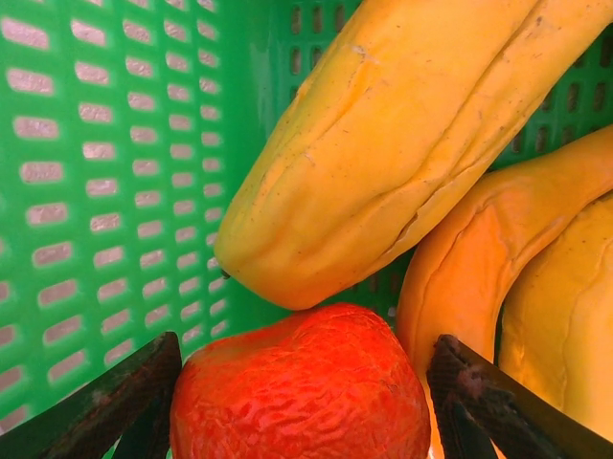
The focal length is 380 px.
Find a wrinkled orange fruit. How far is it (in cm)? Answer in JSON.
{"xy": [296, 392], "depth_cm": 6.7}
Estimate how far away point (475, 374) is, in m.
0.072
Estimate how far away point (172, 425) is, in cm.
7.5
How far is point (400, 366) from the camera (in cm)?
7.7
